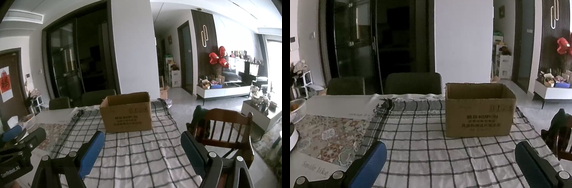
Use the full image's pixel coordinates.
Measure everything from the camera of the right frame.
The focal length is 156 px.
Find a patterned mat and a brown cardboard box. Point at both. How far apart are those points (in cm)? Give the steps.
Patterned mat: at (330, 136), depth ~ 49.2 cm
Brown cardboard box: at (479, 114), depth ~ 48.8 cm
Gap across the image ~ 59.5 cm
Depth gap = 49.2 - 48.8 = 0.4 cm
Distance = sqrt(gap across the image**2 + depth gap**2) = sqrt(59.5**2 + 0.4**2) = 59.5 cm
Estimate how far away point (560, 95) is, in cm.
211.1
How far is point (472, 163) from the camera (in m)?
0.42
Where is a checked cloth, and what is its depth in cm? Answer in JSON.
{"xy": [450, 179], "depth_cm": 36.5}
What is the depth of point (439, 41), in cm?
149.3
